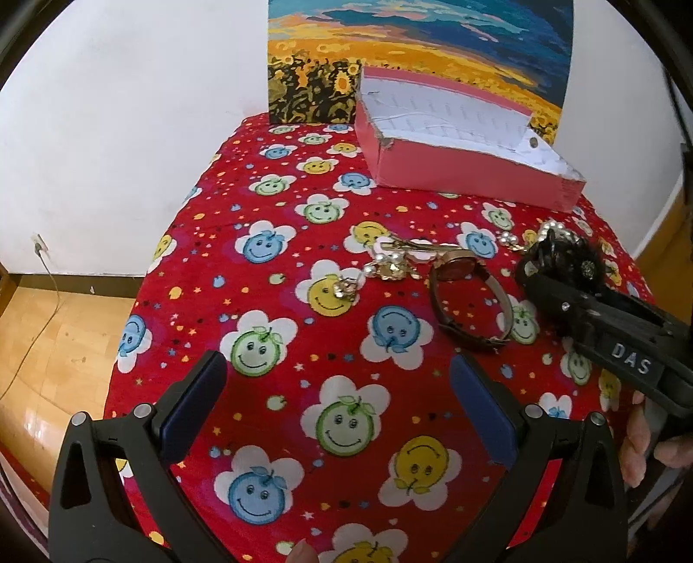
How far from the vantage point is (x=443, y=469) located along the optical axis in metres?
0.10

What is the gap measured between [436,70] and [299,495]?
46.0 cm

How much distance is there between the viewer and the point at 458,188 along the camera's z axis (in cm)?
22.4

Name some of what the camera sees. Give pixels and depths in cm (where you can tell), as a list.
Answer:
- brown-strapped watch (467,303): 15.5 cm
- gold hair clip (416,247): 17.3 cm
- wooden floor (52,346)
- small gold brooch (344,287): 15.8 cm

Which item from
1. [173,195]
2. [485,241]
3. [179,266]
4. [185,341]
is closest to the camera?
[185,341]

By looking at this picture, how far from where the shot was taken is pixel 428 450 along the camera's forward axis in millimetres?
101

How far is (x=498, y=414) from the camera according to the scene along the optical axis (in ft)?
0.21

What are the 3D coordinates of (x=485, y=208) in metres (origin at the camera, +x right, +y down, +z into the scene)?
(0.141, -0.066, 0.222)

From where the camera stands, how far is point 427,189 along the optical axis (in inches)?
8.97

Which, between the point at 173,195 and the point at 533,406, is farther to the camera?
the point at 173,195

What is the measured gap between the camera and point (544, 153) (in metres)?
0.28

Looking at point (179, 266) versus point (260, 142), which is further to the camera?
point (260, 142)

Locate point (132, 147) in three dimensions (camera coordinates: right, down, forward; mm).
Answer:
(-414, -262, 371)

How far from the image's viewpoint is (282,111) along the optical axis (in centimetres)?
32.4

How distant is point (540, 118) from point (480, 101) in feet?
0.49

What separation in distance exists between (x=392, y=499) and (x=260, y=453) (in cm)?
6.4

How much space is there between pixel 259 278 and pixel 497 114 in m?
0.40

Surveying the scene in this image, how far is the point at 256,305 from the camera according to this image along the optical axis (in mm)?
148
